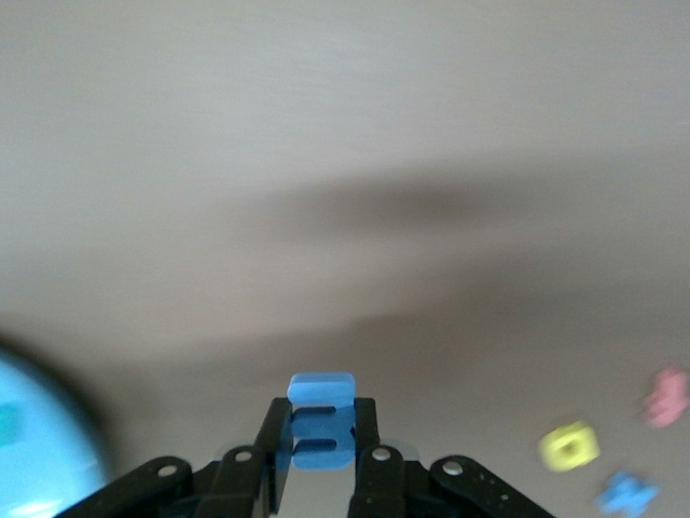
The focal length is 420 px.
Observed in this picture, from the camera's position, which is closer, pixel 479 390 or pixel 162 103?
pixel 162 103

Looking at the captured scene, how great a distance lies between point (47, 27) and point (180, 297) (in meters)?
0.149

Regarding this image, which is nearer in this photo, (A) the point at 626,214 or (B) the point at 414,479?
(B) the point at 414,479

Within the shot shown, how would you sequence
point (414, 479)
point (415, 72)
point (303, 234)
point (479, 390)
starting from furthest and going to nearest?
point (479, 390), point (303, 234), point (415, 72), point (414, 479)

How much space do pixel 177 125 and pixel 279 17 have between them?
2.91 inches

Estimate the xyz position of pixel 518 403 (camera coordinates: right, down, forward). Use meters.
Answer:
(0.102, 0.084, 0.250)

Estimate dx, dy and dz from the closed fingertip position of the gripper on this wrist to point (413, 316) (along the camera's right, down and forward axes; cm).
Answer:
(4.7, -3.2, 7.3)

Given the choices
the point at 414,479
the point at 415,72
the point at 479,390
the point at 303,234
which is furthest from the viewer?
the point at 479,390

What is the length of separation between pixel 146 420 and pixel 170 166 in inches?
6.32

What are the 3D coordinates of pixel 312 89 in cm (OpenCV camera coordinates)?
(-1.8, -8.6, 20.6)

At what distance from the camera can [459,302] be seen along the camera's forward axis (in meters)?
0.234

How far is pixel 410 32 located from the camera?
0.197 metres

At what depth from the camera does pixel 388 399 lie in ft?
0.829

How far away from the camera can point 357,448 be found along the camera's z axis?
0.124m

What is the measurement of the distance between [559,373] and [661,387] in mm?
59

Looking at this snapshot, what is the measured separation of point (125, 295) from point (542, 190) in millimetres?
238

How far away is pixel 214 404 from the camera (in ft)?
0.848

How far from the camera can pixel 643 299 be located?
229 millimetres

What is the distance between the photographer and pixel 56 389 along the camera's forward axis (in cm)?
25.1

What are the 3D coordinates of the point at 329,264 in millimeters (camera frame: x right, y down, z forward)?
(-10, 1, 231)

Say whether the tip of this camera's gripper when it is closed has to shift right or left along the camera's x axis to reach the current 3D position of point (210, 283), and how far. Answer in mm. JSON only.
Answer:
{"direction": "left", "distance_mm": 68}

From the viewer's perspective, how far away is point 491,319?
236 millimetres

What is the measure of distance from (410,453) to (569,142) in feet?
0.663

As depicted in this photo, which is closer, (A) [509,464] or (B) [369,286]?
(B) [369,286]

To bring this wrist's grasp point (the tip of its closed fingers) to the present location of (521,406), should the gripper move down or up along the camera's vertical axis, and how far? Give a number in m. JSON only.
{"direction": "down", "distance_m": 0.024}

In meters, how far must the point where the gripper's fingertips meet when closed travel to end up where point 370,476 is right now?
0.060

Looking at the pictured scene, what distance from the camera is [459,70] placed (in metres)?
0.201
